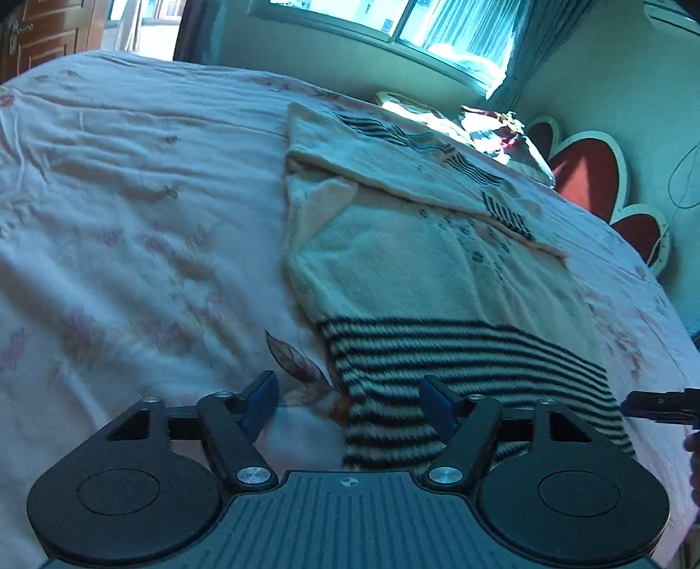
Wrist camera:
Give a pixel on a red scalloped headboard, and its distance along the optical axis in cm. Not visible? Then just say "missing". [586, 175], 141 cm
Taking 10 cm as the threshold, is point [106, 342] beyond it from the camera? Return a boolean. true
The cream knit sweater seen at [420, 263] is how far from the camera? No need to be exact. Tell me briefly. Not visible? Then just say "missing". The cream knit sweater seen at [420, 263] appears at a camera distance of 26 cm.
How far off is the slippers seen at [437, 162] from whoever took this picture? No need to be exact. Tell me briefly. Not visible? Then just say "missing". missing
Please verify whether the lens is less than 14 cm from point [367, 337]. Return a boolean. false
